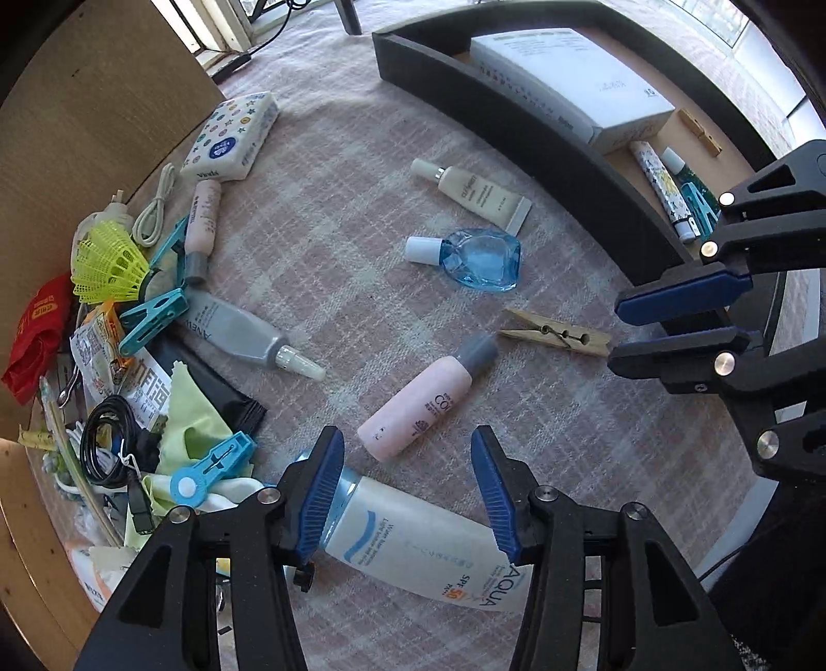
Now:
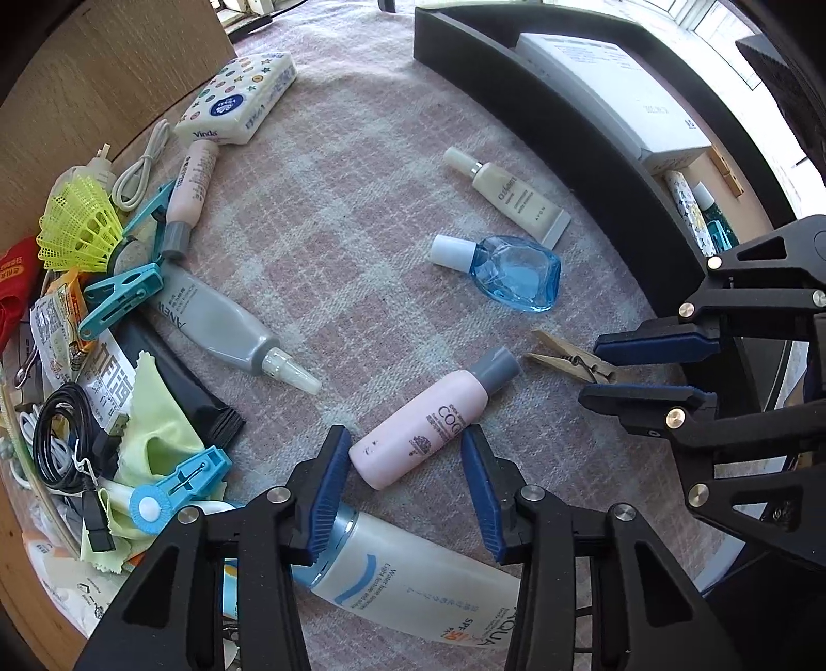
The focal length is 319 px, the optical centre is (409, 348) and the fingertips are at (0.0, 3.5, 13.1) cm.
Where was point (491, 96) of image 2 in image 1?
[451, 104]
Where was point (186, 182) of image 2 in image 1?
[198, 218]
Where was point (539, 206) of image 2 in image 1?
[500, 197]
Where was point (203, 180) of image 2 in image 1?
[212, 215]
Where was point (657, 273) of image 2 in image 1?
[625, 242]
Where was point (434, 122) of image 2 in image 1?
[402, 137]
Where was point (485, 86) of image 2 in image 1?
[444, 96]
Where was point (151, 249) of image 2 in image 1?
[174, 276]
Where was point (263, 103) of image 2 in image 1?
[253, 141]
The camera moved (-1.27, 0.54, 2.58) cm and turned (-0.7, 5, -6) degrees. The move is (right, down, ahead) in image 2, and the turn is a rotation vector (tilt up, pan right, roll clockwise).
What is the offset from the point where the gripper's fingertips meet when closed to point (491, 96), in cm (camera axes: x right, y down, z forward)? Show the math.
In image 1: (451, 104)
Lens distortion: too large to triangulate
Estimated depth: about 12.8 cm
Right of the camera: about 4.4 cm
Down from the camera: about -13.7 cm
From the fingertips = (right, down, depth) - fingertips = (4.4, -13.7, 12.8) - (0.0, 3.5, 13.1) = (4.4, -17.2, -0.3) cm
Between the fingers? no
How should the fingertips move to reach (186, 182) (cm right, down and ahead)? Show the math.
In image 1: (198, 218)
Lens distortion: too large to triangulate
Estimated depth: about 12.0 cm
Right of the camera: about -11.8 cm
Down from the camera: about -8.7 cm
From the fingertips = (right, down, depth) - fingertips = (-11.8, -8.7, 12.0) - (0.0, 3.5, 13.1) = (-11.8, -12.2, -1.1) cm
Between the fingers? no
